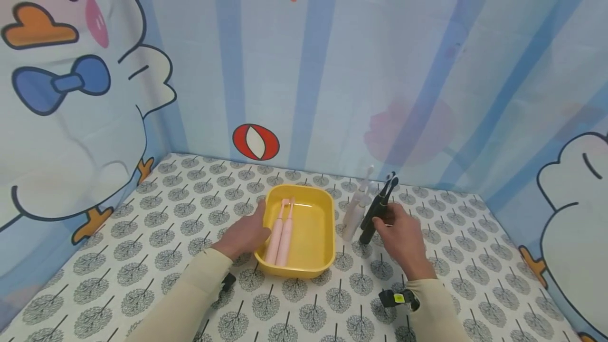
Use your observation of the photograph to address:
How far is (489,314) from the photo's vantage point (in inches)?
19.37

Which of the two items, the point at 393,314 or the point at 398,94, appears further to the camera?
the point at 398,94

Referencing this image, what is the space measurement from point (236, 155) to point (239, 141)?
6.0cm

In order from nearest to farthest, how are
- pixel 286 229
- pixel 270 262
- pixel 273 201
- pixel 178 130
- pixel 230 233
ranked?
1. pixel 230 233
2. pixel 270 262
3. pixel 286 229
4. pixel 273 201
5. pixel 178 130

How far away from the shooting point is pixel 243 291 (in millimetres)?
465

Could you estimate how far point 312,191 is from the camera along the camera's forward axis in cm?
64.1

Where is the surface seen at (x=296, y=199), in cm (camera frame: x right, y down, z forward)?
(-2.2, 8.1, 64.4)

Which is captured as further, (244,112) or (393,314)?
(244,112)

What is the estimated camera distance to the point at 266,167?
76.5 centimetres

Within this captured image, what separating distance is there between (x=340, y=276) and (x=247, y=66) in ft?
1.83

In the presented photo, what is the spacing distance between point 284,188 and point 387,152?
1.055 ft

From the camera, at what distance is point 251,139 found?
720mm

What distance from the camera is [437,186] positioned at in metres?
0.78

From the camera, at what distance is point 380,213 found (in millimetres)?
515

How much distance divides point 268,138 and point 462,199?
63.2 centimetres

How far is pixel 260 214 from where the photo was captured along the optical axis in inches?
19.81

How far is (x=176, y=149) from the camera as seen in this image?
0.75 meters

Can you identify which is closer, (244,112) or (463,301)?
(463,301)

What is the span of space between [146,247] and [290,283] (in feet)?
1.01

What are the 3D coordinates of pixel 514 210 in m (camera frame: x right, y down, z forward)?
(0.580, 0.119, 0.680)

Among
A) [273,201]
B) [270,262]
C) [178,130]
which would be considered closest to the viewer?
[270,262]

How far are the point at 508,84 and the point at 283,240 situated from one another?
651 mm

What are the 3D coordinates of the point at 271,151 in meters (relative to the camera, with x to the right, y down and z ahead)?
(-0.100, -0.066, 0.741)
